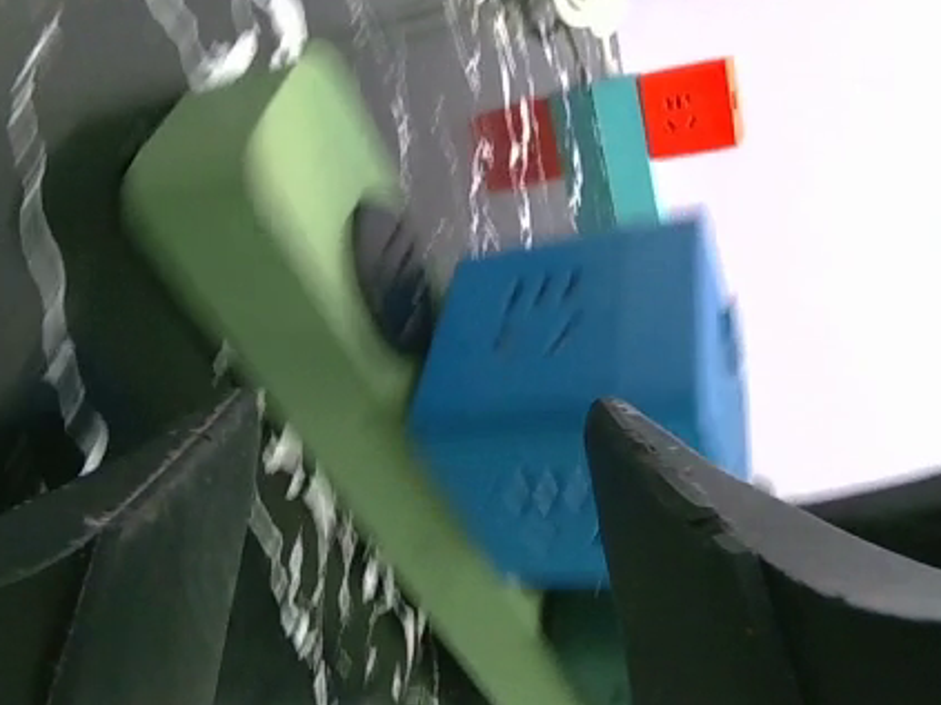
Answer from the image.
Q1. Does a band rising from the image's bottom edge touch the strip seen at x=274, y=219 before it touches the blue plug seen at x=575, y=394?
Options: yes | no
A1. no

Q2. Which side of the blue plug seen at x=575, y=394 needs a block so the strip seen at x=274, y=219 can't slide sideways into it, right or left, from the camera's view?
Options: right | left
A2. left

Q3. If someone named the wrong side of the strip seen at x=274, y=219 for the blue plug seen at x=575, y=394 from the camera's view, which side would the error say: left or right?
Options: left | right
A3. left

